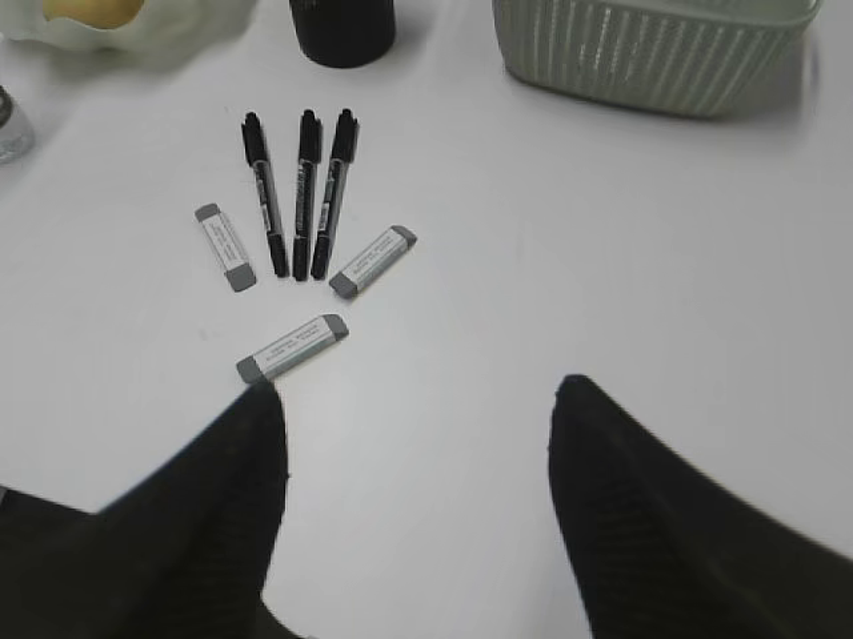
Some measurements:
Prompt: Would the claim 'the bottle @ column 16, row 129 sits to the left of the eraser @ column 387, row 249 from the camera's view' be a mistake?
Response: no

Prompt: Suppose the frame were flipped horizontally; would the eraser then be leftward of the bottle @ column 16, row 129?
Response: yes

